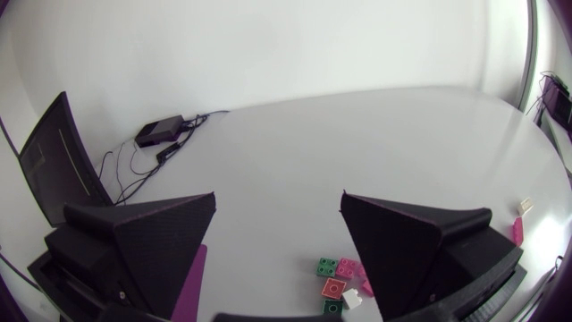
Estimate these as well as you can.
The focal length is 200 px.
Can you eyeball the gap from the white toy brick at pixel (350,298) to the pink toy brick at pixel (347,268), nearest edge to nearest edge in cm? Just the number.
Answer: 2.6
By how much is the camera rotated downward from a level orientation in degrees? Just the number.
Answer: 44
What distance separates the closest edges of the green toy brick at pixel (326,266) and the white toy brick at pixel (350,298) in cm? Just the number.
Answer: 4.0
